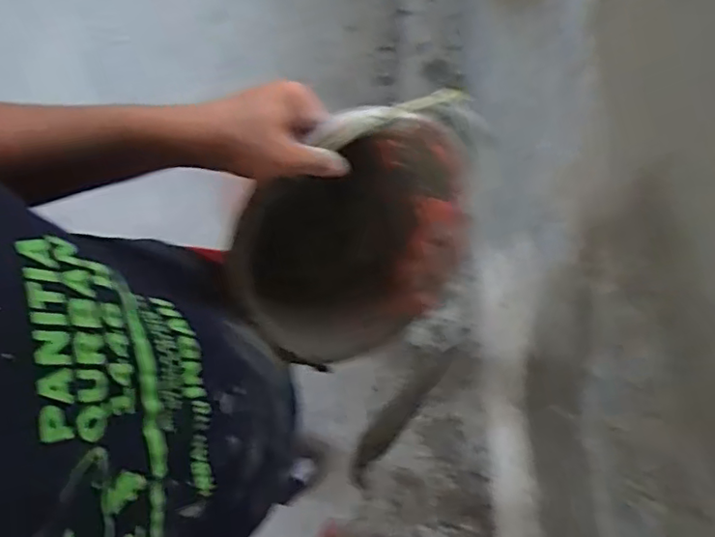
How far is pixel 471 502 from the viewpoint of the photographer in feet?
4.579

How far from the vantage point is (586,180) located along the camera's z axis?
803 mm

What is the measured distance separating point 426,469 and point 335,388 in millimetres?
300

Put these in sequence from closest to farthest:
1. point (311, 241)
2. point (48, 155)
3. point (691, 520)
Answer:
1. point (48, 155)
2. point (691, 520)
3. point (311, 241)

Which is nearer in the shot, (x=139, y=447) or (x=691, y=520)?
(x=139, y=447)

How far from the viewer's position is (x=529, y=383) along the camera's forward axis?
41.99 inches

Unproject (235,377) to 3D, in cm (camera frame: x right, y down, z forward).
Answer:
(-10.0, 8.9, 48.5)

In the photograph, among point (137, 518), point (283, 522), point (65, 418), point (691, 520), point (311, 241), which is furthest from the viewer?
point (283, 522)

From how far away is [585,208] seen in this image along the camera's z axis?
0.791m

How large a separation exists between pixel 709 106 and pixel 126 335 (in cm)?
51.0

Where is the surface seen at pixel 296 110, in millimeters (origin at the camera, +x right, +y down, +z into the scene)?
(-50, -130, 488)

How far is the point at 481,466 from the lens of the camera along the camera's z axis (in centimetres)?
141.2

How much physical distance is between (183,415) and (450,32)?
1.483 m

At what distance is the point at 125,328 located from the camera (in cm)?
36.6

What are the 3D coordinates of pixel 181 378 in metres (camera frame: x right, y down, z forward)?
(-0.126, 0.078, 0.424)

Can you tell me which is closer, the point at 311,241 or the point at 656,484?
the point at 656,484

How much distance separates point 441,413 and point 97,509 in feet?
3.956

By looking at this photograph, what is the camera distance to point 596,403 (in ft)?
2.502

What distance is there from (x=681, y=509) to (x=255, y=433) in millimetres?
418

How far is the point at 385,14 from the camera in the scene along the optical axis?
1666 mm

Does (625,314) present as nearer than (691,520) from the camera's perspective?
No

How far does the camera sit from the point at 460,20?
5.303 feet

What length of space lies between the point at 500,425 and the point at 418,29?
43.52 inches
